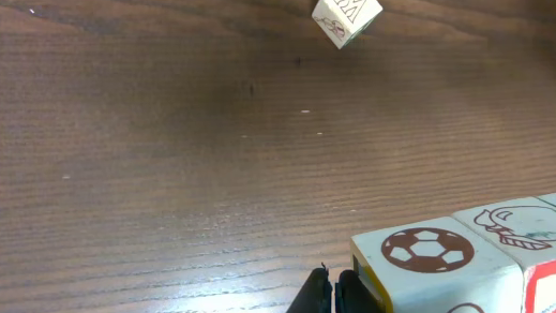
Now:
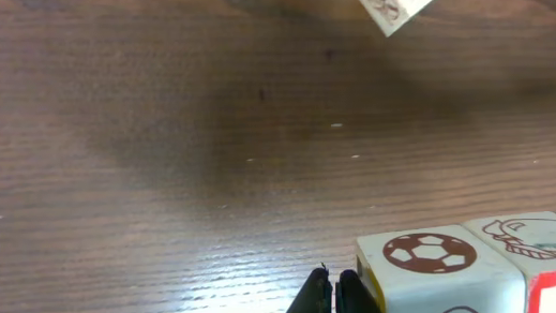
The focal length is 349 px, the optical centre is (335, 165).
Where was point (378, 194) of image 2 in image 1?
[338, 160]
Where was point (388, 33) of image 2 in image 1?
[339, 46]
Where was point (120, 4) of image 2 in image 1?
[151, 28]
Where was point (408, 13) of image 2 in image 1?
[351, 32]
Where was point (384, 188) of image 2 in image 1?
[341, 156]
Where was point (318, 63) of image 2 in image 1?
[291, 68]
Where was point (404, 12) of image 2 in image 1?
[348, 31]
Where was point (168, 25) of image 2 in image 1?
[185, 42]
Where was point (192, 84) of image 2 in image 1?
[202, 82]
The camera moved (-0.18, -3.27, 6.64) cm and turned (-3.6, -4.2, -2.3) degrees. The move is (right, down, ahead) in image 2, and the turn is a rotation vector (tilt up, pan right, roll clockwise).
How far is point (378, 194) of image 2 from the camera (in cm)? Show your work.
Match in image 1: (338, 160)
Lens distortion: small
Without the rotation = (338, 160) rotated by (3.6, 4.2, 2.3) degrees = (364, 139)
Shift in y = 139 - 194 = -55 px
Pixels from centre = 139 - 165 = -26 px
Depth = (focal length * move down - pixels from centre * move ahead) / shift = (349 * (-3.27) - (-26) * 6.64) / (-55) = (-1141.23 - (-172.64)) / (-55) = -968.59 / (-55) = 17.6 cm
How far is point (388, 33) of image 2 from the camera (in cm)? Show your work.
Match in image 1: (339, 46)
Lens distortion: small
Without the rotation = (339, 46) rotated by (3.6, 4.2, 2.3) degrees = (370, 21)
Shift in x = 370 - 388 = -18 px
Pixels from centre = 370 - 335 = 35 px
Depth = (focal length * move right - pixels from centre * move ahead) / shift = (349 * (-0.18) - 35 * 6.64) / (-18) = (-62.82 - 232.4) / (-18) = -295.22 / (-18) = 16.4 cm
